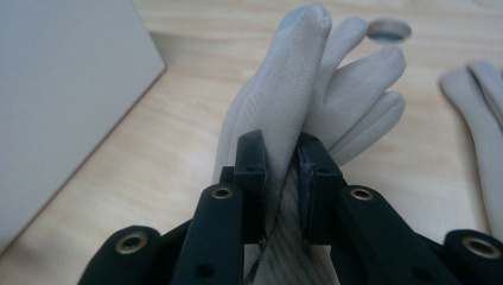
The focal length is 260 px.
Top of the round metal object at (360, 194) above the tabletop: 10.5 cm
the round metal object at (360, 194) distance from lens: 8.5 cm
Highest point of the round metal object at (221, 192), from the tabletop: 11.1 cm
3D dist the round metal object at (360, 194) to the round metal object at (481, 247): 3.1 cm
